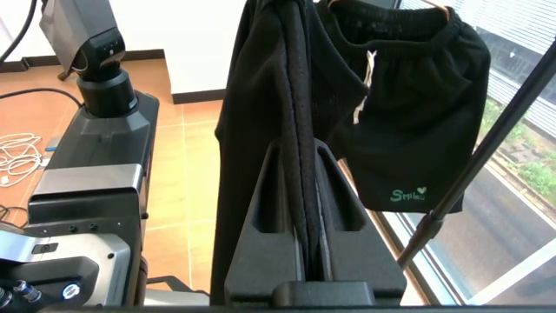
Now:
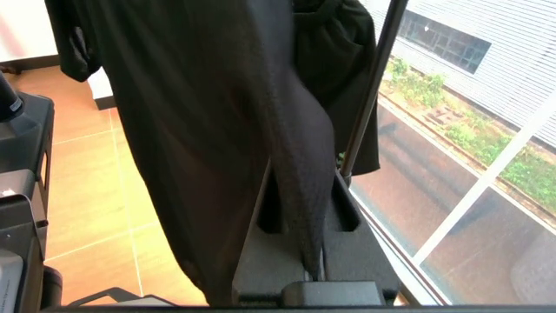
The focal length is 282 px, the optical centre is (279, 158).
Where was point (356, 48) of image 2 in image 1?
[464, 83]
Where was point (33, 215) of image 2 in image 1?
[139, 207]
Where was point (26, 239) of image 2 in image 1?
[132, 229]
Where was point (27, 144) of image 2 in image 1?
[138, 140]
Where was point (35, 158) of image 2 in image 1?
[144, 154]
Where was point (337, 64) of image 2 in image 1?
[439, 97]
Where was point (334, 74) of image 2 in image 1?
[432, 106]
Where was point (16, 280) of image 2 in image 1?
[125, 267]
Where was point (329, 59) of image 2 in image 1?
[431, 91]
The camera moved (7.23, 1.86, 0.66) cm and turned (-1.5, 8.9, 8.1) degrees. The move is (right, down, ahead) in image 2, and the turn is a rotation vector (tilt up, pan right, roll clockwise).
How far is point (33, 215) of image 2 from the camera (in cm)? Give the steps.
Same point in image 1: (139, 207)
Lens distortion: too large to triangulate
Depth by eye ≈ 35.3 cm
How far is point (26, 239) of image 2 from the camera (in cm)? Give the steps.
Same point in image 1: (132, 229)
Lens distortion: too large to triangulate
Depth by eye ≈ 33.5 cm
